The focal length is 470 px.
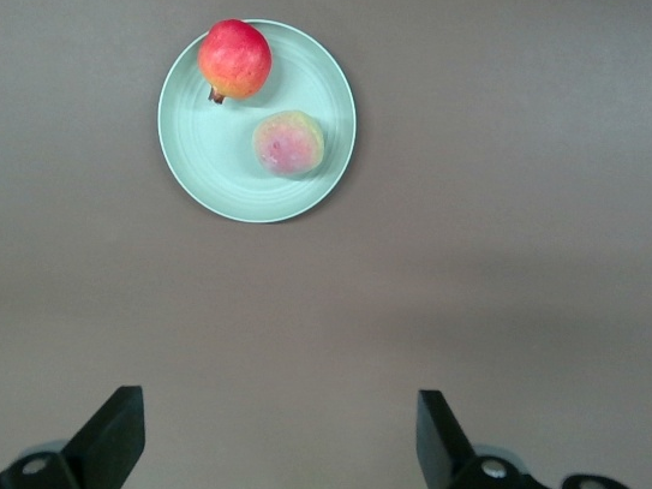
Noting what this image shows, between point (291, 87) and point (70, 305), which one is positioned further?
point (70, 305)

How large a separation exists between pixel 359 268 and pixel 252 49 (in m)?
0.282

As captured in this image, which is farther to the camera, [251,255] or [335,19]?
[251,255]

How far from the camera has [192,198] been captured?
1.864 ft

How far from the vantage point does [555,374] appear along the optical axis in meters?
0.604

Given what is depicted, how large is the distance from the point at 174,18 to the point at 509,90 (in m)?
0.396

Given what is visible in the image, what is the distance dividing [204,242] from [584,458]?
1.880ft

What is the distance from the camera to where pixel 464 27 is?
0.520 m

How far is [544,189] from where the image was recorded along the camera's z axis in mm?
557

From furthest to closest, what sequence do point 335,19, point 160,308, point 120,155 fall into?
point 160,308
point 120,155
point 335,19

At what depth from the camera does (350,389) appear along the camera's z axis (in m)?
0.615

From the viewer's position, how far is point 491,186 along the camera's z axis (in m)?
0.558

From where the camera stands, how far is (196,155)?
21.49 inches

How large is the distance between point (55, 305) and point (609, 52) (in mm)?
743

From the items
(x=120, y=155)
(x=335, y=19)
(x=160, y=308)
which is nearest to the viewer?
(x=335, y=19)

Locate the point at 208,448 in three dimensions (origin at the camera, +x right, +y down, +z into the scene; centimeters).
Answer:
(-16.2, 28.0, 64.0)

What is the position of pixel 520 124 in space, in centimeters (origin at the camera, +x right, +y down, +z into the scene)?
(22.7, -14.1, 54.2)

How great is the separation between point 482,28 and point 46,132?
1.743 feet

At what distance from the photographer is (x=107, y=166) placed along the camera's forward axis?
0.560 metres

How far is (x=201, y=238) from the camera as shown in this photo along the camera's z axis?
1.898 feet

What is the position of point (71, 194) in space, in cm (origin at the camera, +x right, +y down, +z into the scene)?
(-31.8, -6.3, 56.8)

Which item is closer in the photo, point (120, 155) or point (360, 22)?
point (360, 22)

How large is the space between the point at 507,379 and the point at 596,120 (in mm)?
334
